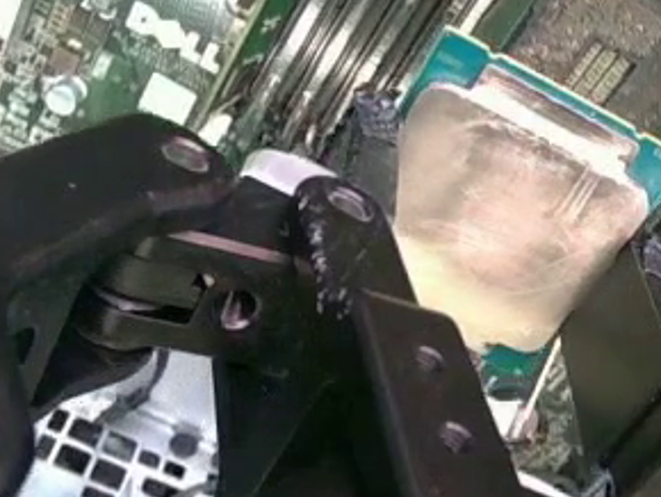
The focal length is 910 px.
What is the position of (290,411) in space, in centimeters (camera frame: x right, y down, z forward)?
(-0.4, 1.8, 10.1)

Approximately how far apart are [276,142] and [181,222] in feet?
0.516

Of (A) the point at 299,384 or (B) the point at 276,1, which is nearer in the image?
(A) the point at 299,384

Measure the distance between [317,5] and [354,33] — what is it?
0.45 inches

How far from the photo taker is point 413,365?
85 millimetres

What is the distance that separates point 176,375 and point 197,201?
23.8 centimetres

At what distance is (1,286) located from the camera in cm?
7.8

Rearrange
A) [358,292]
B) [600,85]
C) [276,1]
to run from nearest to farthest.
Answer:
1. [358,292]
2. [276,1]
3. [600,85]

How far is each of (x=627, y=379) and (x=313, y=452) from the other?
59 millimetres

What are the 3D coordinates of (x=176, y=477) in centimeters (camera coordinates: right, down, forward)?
(-5.6, 8.4, 33.8)

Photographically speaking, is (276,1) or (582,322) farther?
(276,1)

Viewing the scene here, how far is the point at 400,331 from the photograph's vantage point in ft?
0.291

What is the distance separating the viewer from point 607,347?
0.137 meters

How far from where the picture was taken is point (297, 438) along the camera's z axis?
95mm

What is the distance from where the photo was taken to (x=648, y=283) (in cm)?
13.5

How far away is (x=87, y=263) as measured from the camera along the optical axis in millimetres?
90

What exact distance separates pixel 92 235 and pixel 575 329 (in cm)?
8.9

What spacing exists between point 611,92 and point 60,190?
0.179 metres

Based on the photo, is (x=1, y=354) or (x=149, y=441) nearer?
(x=1, y=354)

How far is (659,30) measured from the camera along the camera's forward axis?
0.224 meters

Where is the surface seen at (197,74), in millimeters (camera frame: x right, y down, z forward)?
(-35, -47, 252)

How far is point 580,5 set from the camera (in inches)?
8.79

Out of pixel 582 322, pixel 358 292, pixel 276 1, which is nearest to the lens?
pixel 358 292
